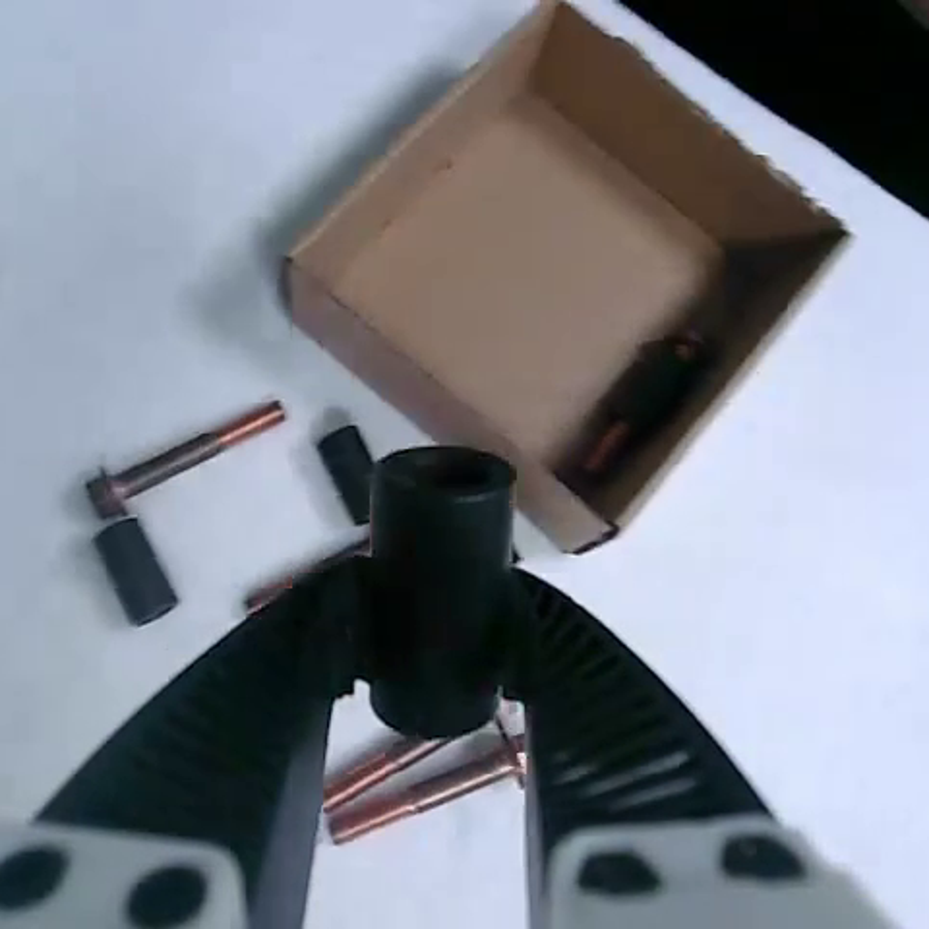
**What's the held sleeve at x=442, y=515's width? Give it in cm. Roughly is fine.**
2

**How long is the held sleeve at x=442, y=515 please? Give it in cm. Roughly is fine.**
4

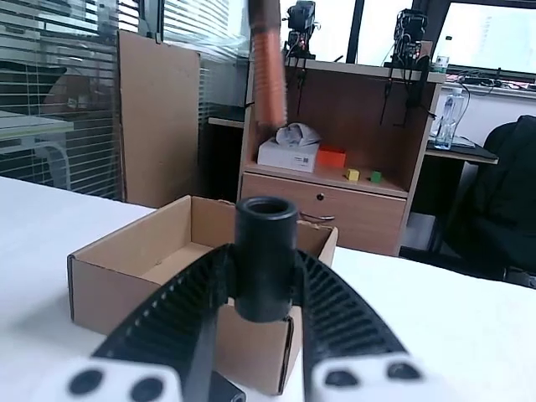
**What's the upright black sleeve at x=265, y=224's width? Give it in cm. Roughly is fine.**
2

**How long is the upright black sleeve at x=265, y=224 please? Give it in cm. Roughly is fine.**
4

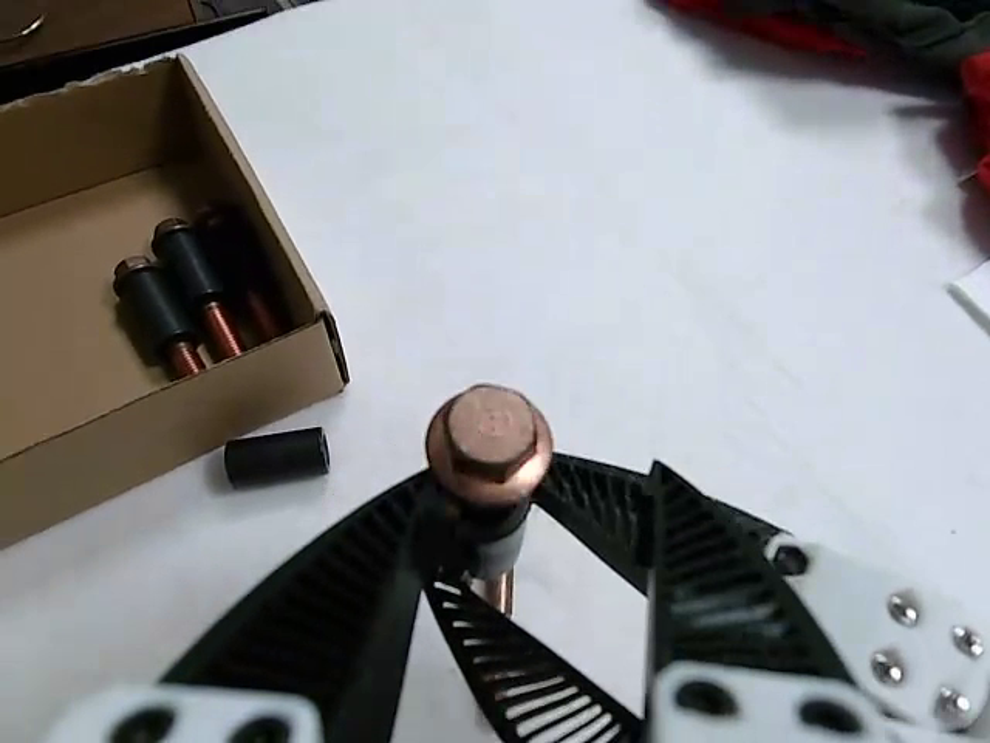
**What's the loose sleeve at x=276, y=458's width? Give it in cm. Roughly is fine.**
2

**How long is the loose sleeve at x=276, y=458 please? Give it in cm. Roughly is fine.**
4

